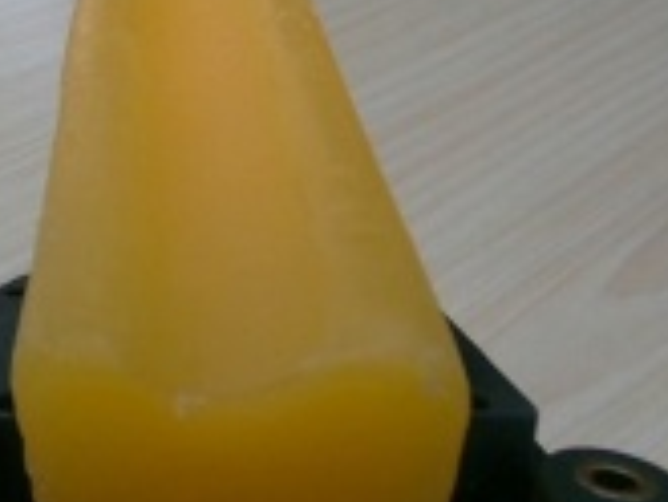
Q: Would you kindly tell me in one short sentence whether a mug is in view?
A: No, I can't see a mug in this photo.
Q: Is the separation between the spot at [540, 180] and the camera under 10 cm?
A: no
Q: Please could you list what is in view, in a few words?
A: Tapered yellow-orange piece, black part with a round hole, pale surface
Q: How far into the scene is the point located at [224, 196], counting from the camera? Roughly is fine.
A: About 8 cm.
Q: How far is the spot at [127, 410] from where the picture was taken? Roughly is fine.
A: Roughly 6 cm.
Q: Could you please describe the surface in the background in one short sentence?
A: It is a pale surface with a wood-grain pattern.
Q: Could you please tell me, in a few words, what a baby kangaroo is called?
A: A joey
